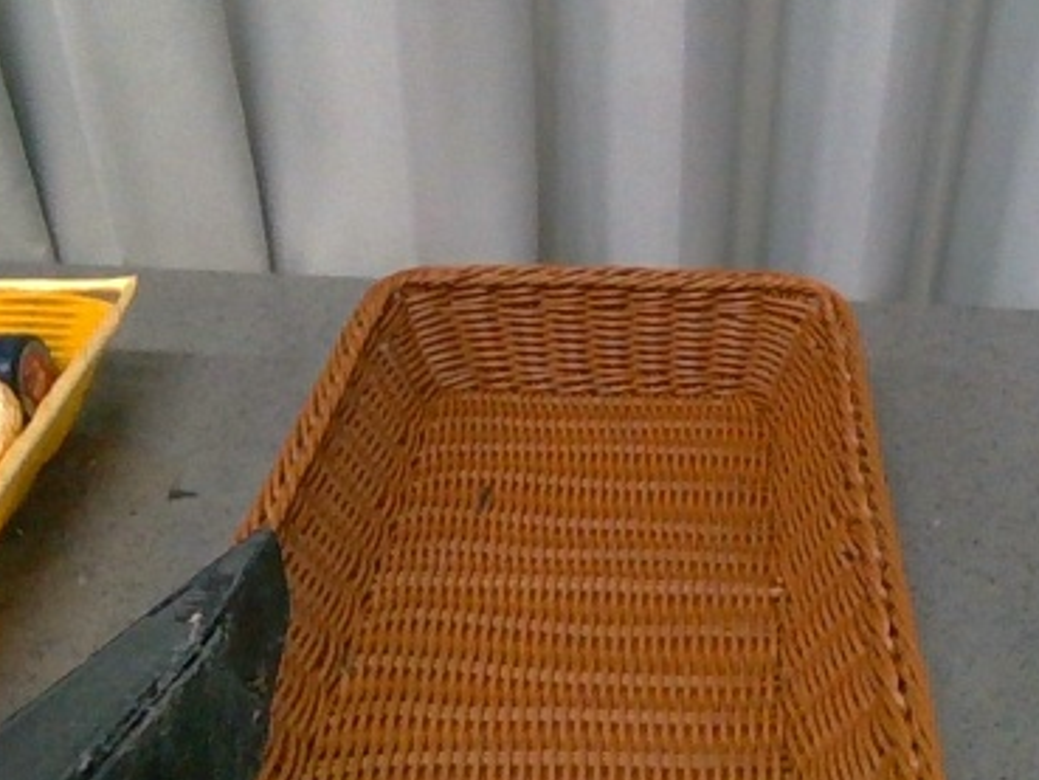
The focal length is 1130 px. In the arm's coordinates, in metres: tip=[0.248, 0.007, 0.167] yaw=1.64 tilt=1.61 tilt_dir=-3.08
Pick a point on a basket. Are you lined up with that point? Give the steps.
Basket: at (581, 604)
Spot straight below the gripper: below the image
Offset right in the image: about -0.034 m
Offset up in the image: about 0.271 m
Image right, in the arm's axes = (cos(yaw), sin(yaw)) = (cos(1.64), sin(1.64)) = (-0.069, 0.998)
Image up, in the arm's axes = (-sin(yaw), cos(yaw)) = (-0.998, -0.069)
Move = offset right * image right + offset up * image up = -0.034 * (-0.069, 0.998) + 0.271 * (-0.998, -0.069) = (-0.268, -0.053) m
New position = tip + move = (0.248, 0.007) + (-0.268, -0.053) = (-0.020, -0.046) m
Length of the move = sqrt((-0.268)^2 + (-0.053)^2) = 0.273 m
Lined up (within 0.02 m)? 0.273 >= 0.02, so no
